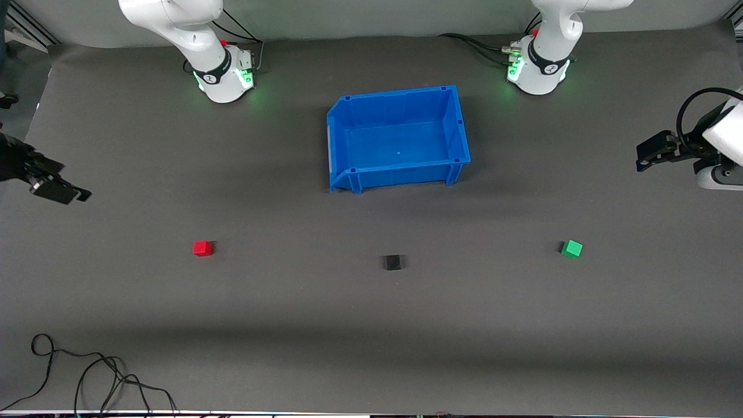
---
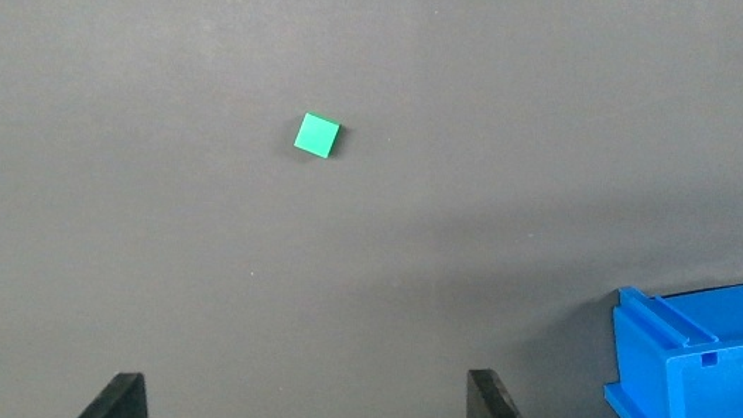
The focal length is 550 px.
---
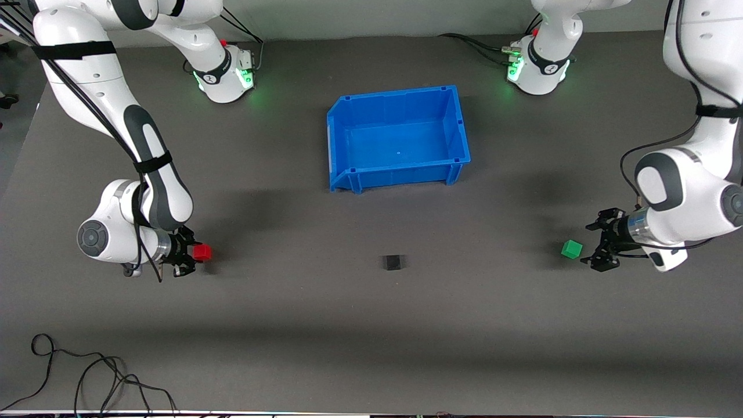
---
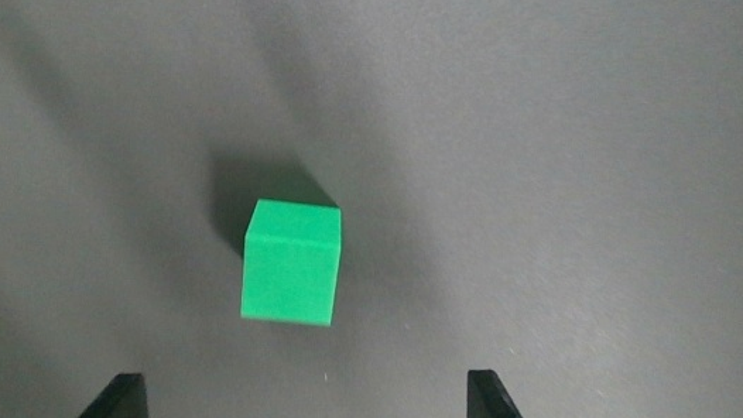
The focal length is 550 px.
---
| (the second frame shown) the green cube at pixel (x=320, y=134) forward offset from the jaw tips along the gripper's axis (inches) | 15.4 |
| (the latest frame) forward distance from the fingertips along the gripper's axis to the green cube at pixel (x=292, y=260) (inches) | 1.5 |
